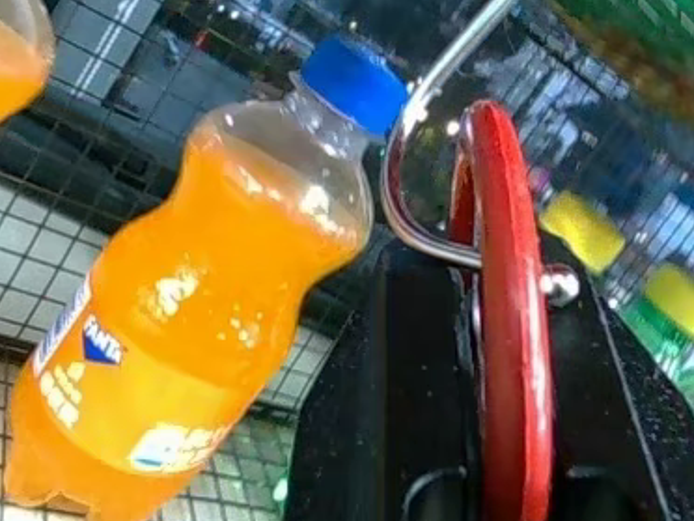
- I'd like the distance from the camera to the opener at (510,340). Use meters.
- The camera is 0.061 meters from the opener at (510,340).
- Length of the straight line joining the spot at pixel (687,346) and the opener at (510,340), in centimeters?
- They're about 23.4 centimeters apart.
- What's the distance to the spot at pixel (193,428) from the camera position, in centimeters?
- Maybe 22.1 centimeters.
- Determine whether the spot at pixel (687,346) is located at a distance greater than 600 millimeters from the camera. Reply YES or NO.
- NO
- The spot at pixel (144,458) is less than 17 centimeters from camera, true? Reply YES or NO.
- NO
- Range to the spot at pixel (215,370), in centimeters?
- The camera is 21.3 centimeters from the spot at pixel (215,370).
